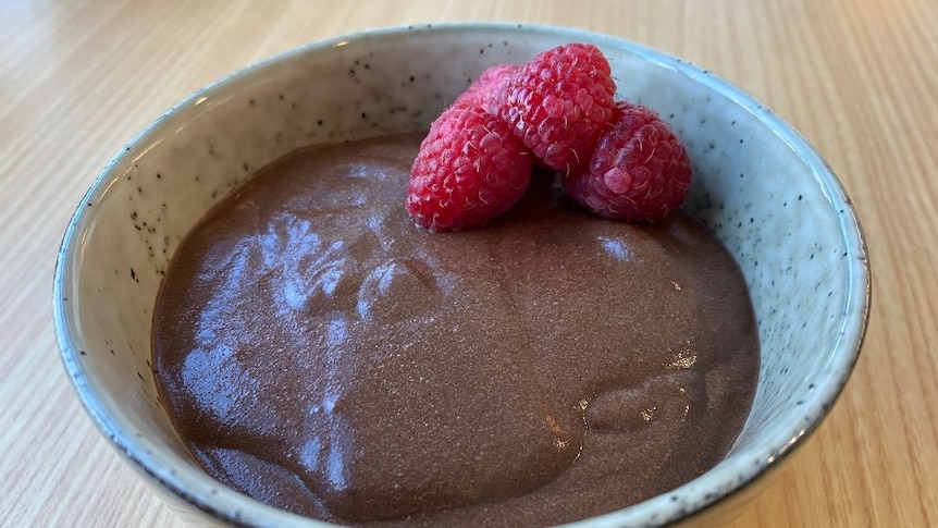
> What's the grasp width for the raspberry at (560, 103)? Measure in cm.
~1.8 centimetres
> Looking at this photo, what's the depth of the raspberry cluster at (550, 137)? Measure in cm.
~16.4 centimetres
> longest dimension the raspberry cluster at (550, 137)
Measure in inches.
~1.7 inches
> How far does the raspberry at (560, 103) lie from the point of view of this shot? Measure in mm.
~162 millimetres
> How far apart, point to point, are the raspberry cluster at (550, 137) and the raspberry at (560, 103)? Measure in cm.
~0.6 centimetres
